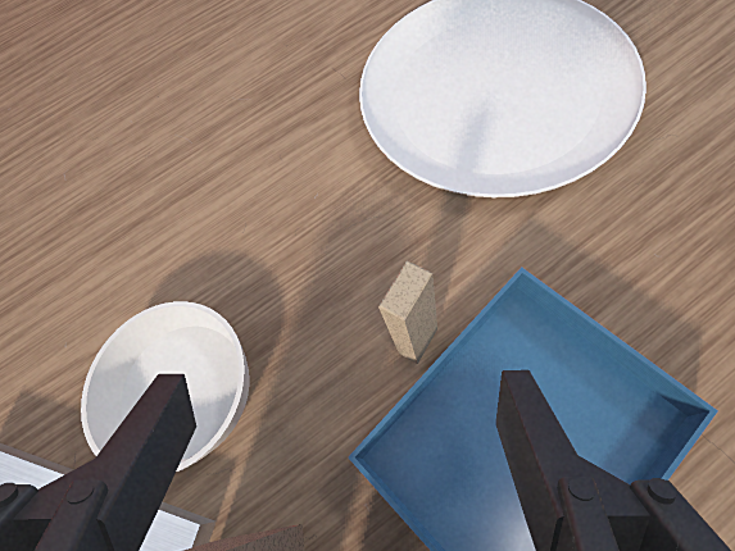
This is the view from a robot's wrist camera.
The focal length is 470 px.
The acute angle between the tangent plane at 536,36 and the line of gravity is 90°.
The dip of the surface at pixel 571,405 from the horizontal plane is 0°.
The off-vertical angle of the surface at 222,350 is 90°.
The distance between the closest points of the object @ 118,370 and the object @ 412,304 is 9.1 cm.
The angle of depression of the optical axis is 66°.
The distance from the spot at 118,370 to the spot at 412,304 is 21.8 cm.
